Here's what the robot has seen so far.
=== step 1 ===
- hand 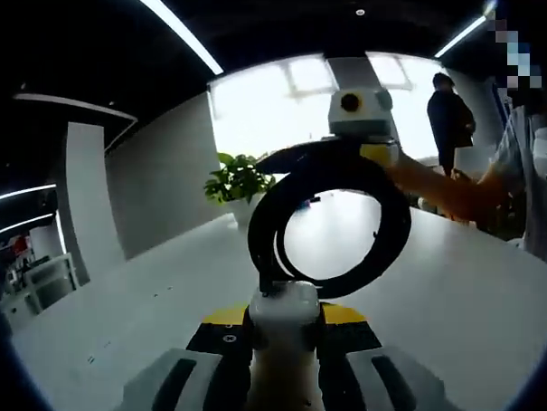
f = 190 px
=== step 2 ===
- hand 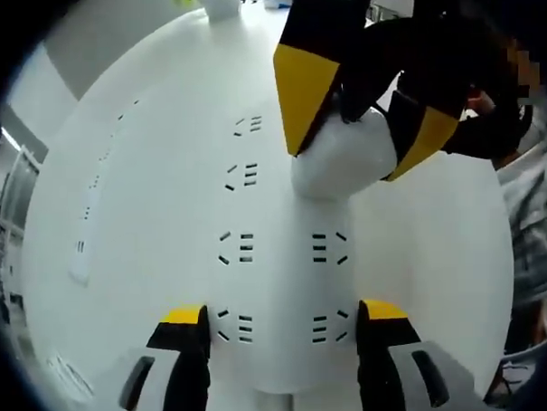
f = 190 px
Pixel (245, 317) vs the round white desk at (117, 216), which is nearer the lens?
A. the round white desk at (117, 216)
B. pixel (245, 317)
B
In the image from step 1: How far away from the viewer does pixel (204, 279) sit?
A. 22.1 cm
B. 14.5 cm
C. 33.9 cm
C
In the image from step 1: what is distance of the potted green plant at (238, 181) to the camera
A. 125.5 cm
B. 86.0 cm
B
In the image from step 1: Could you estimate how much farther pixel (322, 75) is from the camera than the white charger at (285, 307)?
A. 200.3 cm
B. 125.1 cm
A
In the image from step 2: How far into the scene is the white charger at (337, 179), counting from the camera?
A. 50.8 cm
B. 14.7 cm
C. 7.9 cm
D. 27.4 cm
C
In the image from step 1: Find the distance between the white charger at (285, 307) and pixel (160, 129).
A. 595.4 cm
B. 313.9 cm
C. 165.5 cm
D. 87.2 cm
B
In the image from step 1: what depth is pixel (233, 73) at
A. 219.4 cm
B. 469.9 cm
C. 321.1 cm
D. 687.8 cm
A
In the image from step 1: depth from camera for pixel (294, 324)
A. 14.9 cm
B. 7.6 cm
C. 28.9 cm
B
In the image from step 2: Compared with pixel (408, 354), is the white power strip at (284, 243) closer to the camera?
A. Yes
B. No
B
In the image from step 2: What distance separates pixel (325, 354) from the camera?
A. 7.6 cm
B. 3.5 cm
A
